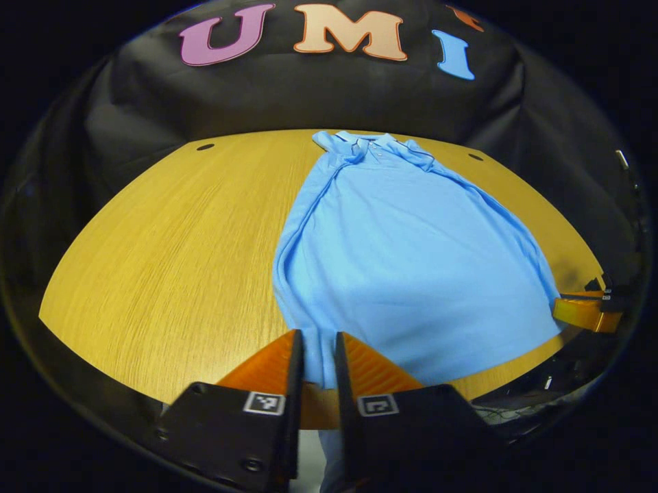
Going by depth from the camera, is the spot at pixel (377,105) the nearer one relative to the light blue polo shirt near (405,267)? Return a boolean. false
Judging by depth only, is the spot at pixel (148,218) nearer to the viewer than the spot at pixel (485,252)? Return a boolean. false
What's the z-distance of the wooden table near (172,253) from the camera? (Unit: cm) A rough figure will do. Maybe 20 centimetres.
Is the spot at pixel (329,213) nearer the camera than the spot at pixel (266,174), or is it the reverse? The spot at pixel (329,213) is closer.
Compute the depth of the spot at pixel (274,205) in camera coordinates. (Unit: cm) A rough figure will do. The spot at pixel (274,205) sits about 27 centimetres away.
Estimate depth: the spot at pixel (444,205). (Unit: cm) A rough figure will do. 28 centimetres.
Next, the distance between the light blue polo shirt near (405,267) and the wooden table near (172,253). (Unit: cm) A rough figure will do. 24 centimetres or so.
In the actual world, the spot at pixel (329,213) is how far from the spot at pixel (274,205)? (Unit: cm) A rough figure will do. Roughly 7 centimetres in a straight line.
